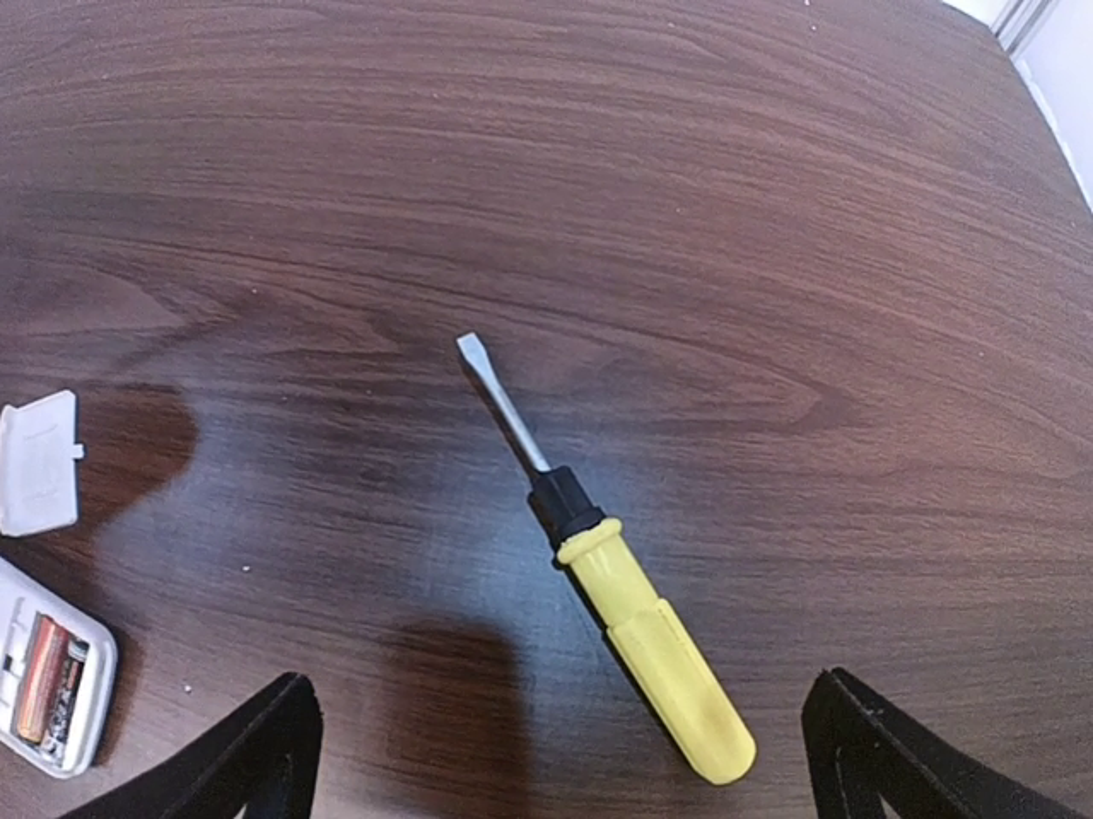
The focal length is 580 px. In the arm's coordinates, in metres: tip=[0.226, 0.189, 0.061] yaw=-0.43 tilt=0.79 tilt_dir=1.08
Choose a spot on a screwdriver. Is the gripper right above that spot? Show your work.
Screwdriver: at (661, 657)
Where the gripper would land: (549, 684)
Gap right in the image ≈ 0.028 m
Gap up in the image ≈ 0.008 m
Image right, in the arm's axes = (cos(yaw), sin(yaw)) = (cos(-0.43), sin(-0.43)) = (0.909, -0.417)
Image up, in the arm's axes = (-sin(yaw), cos(yaw)) = (0.417, 0.909)
Move = gap right × image right + gap up × image up = 0.028 × (0.909, -0.417) + 0.008 × (0.417, 0.909) = (0.029, -0.004) m
Goal = tip + move = (0.226, 0.189) + (0.029, -0.004) = (0.255, 0.185) m
Distance to move = √(0.029² + (-0.004)²) = 0.029 m
Lined up (within 0.02 m)? 0.029 ≥ 0.02, so no
